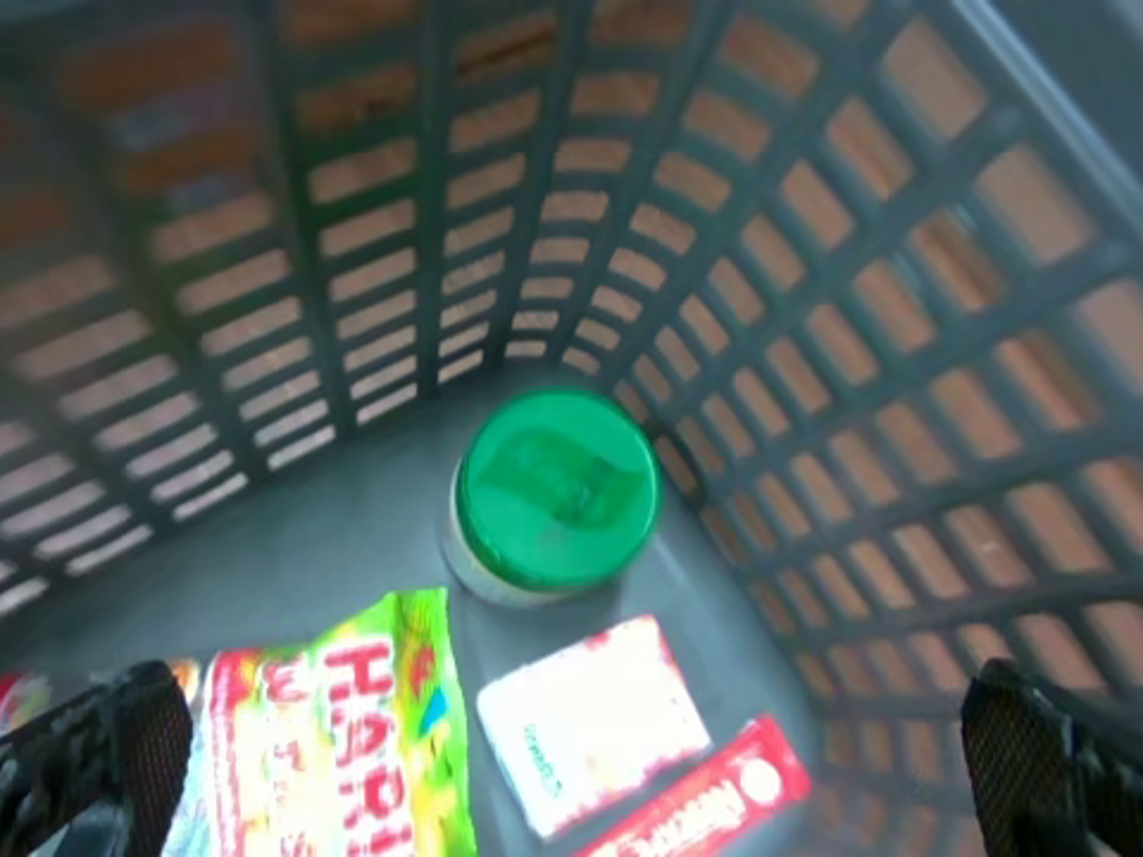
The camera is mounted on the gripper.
the white packet z-depth = 0.290 meters
the white packet measured width = 0.076 meters
object width the green-capped bottle = 0.067 meters
farther from lens, the red bar or the green-capped bottle = the red bar
